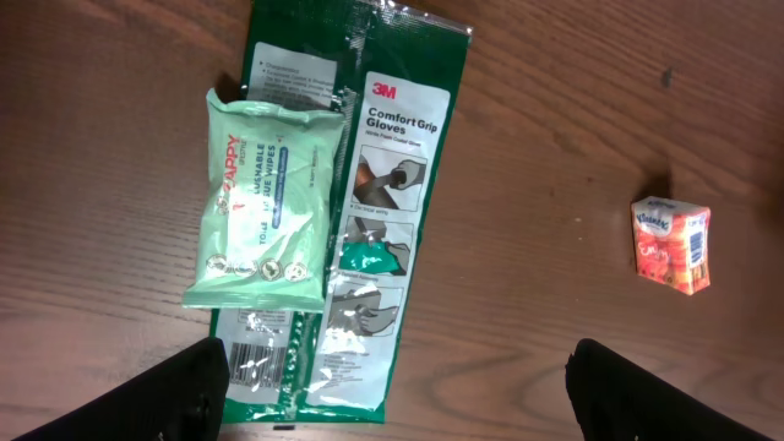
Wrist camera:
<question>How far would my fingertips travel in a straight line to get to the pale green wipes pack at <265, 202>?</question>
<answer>161 millimeters</answer>
